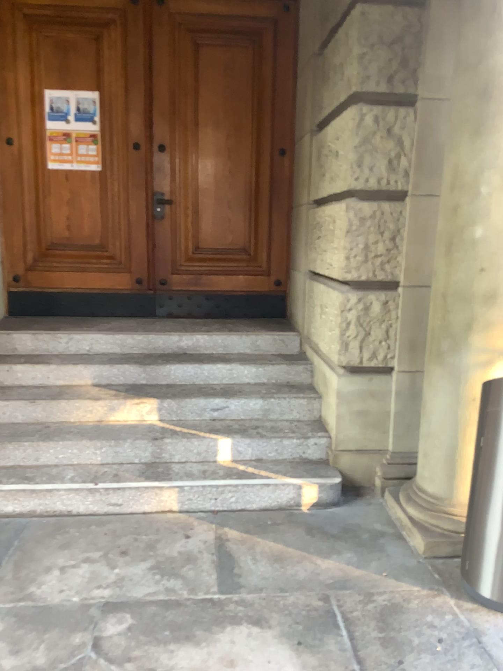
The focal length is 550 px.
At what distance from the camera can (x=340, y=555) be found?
8.72 ft

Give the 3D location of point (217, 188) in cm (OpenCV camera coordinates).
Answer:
(-28, -119, 466)

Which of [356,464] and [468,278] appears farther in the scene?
[356,464]

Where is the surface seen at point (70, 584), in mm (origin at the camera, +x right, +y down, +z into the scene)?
(-784, 1118, 2389)

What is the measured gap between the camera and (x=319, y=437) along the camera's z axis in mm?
3506

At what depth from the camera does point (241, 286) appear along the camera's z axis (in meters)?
4.84

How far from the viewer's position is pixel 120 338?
427 cm

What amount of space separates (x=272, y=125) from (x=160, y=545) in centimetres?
342

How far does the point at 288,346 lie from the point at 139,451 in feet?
4.81

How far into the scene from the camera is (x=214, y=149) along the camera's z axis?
4.60 metres

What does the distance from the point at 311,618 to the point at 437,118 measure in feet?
8.31

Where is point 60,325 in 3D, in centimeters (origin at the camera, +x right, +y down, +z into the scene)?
(-153, -2, 440)

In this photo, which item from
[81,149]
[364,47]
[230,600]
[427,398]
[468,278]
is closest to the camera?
[230,600]

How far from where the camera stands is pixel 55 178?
14.9ft

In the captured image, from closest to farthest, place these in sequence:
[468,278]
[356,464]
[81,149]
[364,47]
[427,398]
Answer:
[468,278] → [427,398] → [364,47] → [356,464] → [81,149]

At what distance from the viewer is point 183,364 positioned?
13.1 ft

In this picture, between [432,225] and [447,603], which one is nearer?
[447,603]

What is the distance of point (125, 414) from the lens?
356 centimetres

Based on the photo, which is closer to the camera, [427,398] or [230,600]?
[230,600]

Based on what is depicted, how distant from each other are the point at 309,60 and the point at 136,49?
4.60ft

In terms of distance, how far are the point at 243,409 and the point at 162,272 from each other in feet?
5.41

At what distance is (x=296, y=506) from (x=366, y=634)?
0.99m

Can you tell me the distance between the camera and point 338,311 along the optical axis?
3.30 metres
